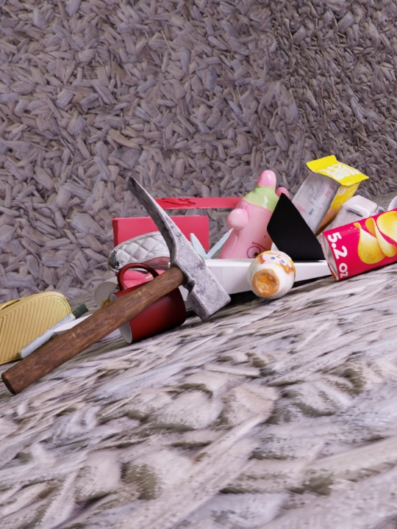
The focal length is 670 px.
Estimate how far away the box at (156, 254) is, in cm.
157.4
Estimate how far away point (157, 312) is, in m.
0.895
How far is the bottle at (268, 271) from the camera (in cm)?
89.2
